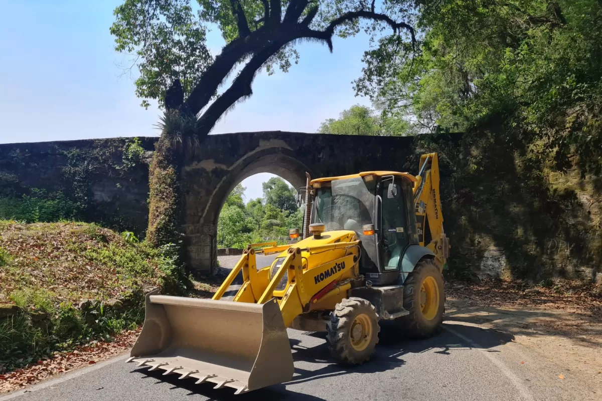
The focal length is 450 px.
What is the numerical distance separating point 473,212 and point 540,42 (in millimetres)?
5563

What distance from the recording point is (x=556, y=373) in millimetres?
5141

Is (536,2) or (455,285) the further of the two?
(536,2)

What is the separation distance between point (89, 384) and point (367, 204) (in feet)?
13.7

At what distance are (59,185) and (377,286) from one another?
39.3ft

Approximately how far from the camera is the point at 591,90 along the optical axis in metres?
11.4

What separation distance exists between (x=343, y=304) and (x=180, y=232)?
9.34 meters

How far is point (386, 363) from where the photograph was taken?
17.9 ft

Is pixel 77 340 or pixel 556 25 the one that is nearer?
pixel 77 340

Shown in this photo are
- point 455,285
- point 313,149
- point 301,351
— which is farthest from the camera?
point 313,149

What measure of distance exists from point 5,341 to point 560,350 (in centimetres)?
733

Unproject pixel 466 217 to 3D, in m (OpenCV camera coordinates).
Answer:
(5.38, 0.56, 14.58)

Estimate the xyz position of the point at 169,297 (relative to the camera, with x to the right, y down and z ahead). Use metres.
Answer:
(-1.52, 1.12, 5.18)

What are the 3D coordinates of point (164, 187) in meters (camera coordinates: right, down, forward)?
(-4.24, -0.41, 13.91)

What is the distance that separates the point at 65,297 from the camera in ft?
23.0

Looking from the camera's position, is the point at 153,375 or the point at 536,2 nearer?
the point at 153,375

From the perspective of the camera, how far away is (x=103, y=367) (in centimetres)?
557

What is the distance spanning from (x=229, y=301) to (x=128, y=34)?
14.3 m

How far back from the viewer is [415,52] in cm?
1775

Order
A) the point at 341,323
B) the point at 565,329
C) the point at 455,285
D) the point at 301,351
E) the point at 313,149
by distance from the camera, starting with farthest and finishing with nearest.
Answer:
the point at 313,149 > the point at 455,285 > the point at 565,329 > the point at 301,351 > the point at 341,323

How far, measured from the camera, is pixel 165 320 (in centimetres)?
527

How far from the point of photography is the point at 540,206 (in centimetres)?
1262

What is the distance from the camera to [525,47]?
48.4 feet
